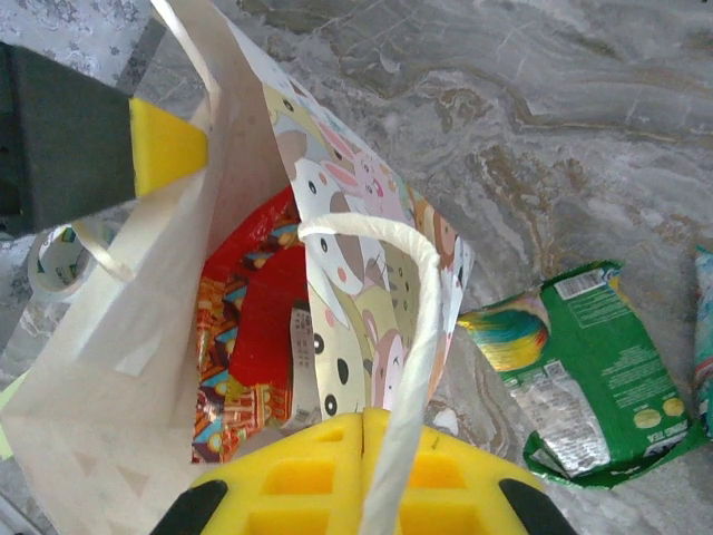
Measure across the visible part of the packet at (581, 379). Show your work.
True size ≈ 10.4 cm
Opposite edges: (522, 408), (653, 346)
Size in pixels = √((653 − 522)² + (408 − 346)²) = 145 px
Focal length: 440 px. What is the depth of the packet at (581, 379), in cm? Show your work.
Distance from the camera = focal length × true size / size in pixels = 440 × 10.4 / 145 = 31.6 cm
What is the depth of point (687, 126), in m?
0.355
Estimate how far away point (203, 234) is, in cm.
20.5
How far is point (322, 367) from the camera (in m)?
0.129
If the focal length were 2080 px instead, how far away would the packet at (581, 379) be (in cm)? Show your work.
Distance from the camera = focal length × true size / size in pixels = 2080 × 10.4 / 145 = 149.2 cm
